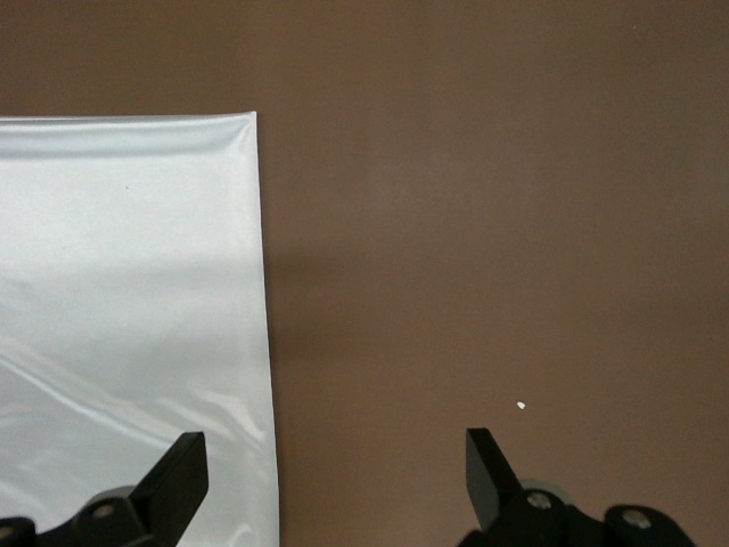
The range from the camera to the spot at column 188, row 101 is 44 cm.
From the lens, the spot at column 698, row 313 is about 48 cm away.
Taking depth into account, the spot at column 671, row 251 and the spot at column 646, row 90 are 17 cm apart.
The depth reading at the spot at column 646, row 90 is 45 cm.
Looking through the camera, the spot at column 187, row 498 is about 13 cm away.
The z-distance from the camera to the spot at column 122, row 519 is 10 cm.
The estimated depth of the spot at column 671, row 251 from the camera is 47 cm.
